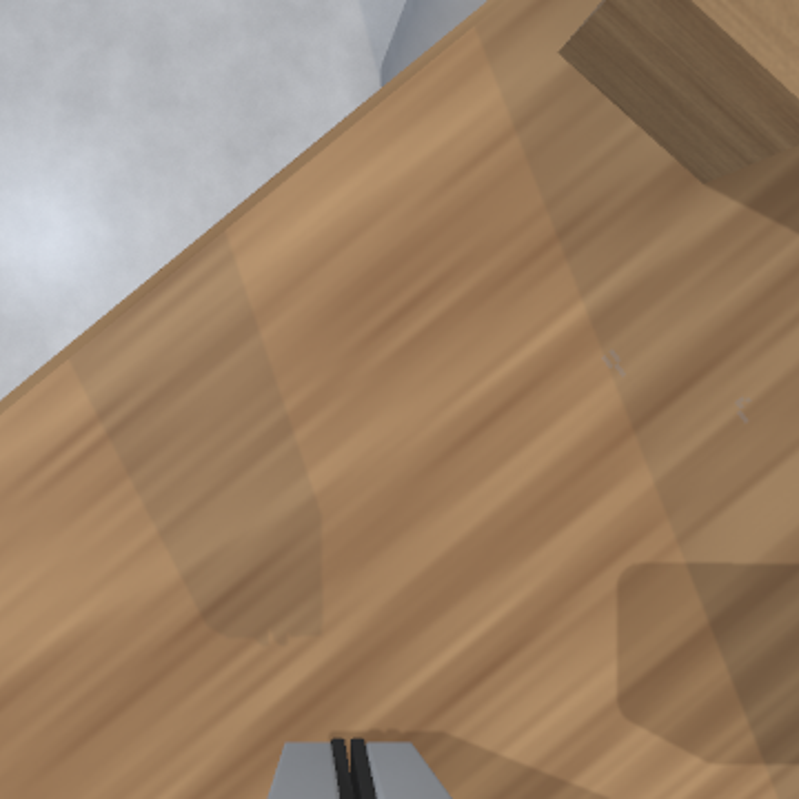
[INFO] sideways alignment to the cube at pixel (740, 69): 46 mm right.
[INFO] the surface at (487, 143) from gripper fingertips: 97 mm.
[INFO] lateral gap from the jaws to the surface at (786, 391): 69 mm right.
[INFO] measured fingertip distance to the surface at (691, 640): 59 mm.
[INFO] fingertip approach distance the surface at (786, 391): 14 mm.
[INFO] vertical error from the gripper's centerline to the cube at pixel (740, 69), wrist view: 97 mm up.
